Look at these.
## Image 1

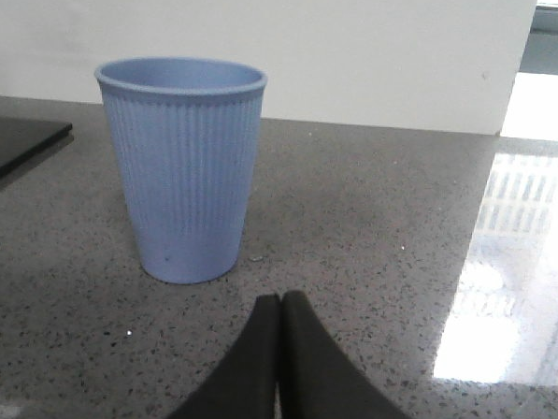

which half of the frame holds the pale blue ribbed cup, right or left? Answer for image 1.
Left

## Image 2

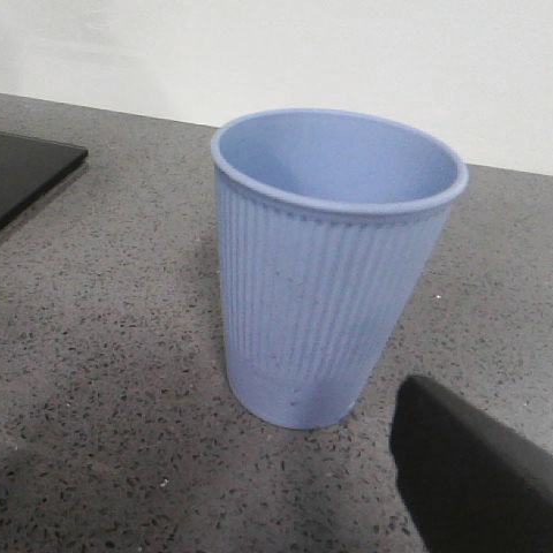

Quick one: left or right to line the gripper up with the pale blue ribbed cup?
Right

